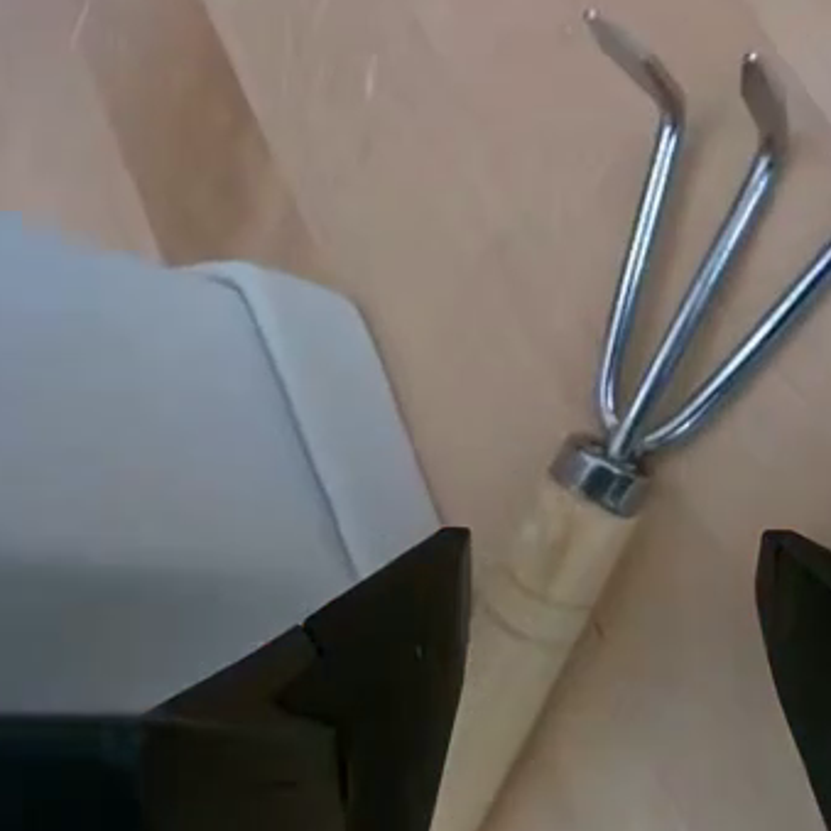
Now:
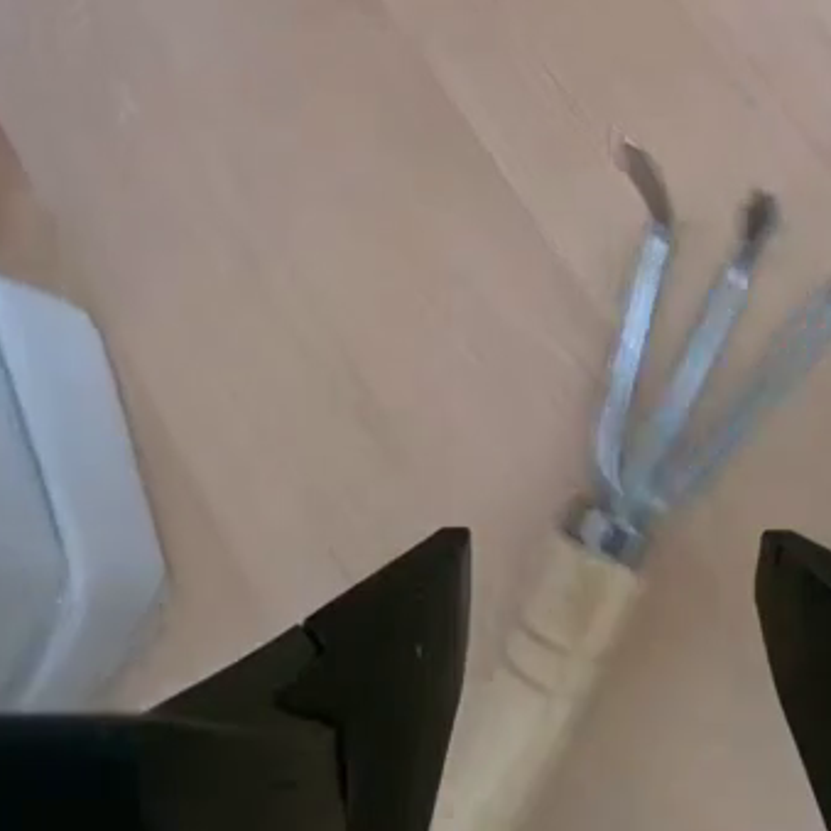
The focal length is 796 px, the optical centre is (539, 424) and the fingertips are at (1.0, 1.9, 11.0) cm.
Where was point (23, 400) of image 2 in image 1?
[291, 394]
